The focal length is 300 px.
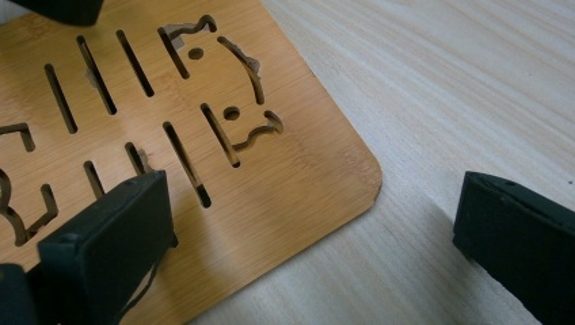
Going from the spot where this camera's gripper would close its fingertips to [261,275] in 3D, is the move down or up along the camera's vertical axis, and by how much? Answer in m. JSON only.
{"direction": "down", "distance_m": 0.030}

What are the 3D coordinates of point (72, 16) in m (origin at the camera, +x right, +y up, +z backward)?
(-0.075, 0.051, -0.102)

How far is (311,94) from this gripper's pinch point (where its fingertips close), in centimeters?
3.3

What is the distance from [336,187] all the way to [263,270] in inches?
1.44

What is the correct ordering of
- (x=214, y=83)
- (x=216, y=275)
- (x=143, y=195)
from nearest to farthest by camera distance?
1. (x=143, y=195)
2. (x=216, y=275)
3. (x=214, y=83)

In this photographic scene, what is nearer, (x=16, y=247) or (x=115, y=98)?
(x=16, y=247)

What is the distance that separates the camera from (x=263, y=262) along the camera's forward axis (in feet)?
0.31

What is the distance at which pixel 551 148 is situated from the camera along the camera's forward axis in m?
0.11

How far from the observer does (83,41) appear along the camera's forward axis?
0.404ft

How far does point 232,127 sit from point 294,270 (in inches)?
2.15

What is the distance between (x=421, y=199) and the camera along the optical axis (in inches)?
4.09

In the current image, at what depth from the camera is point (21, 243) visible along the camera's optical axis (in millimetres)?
86

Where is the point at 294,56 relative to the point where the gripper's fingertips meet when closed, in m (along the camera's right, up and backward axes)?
(-0.006, 0.049, -0.006)

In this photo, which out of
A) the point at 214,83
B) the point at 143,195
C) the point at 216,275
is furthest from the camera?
the point at 214,83

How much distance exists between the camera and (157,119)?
0.11 metres

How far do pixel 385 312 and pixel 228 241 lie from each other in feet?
0.17

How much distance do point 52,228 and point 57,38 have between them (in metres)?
0.08

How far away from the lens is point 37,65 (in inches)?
4.57

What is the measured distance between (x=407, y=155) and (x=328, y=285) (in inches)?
2.22

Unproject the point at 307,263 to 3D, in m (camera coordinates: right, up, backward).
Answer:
(0.007, -0.034, -0.097)

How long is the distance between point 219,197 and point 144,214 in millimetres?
33

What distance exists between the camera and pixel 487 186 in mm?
73

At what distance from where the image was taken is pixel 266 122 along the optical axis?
0.11 metres

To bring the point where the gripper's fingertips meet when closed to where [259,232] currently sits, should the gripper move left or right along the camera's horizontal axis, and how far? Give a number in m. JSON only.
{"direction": "left", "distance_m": 0.018}

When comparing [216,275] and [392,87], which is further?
[392,87]

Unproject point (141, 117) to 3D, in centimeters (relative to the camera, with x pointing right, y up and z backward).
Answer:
(-5.4, 1.7, -11.0)

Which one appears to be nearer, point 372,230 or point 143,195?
point 143,195
